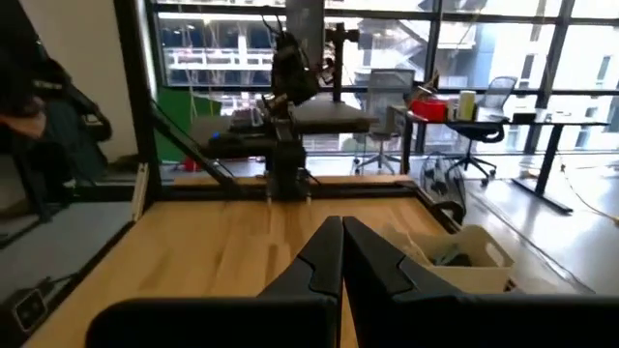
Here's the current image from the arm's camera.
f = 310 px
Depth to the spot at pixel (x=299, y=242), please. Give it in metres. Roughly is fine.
Around 0.68 metres.
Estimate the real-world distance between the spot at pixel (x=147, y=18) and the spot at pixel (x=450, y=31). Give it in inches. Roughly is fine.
Around 129 inches.
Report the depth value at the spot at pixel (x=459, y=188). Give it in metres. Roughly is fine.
Around 2.79 metres.
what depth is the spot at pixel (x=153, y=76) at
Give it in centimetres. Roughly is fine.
Around 335 centimetres.
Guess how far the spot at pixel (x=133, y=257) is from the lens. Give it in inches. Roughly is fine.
Around 24 inches.
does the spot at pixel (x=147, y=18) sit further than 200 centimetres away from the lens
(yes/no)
Yes.
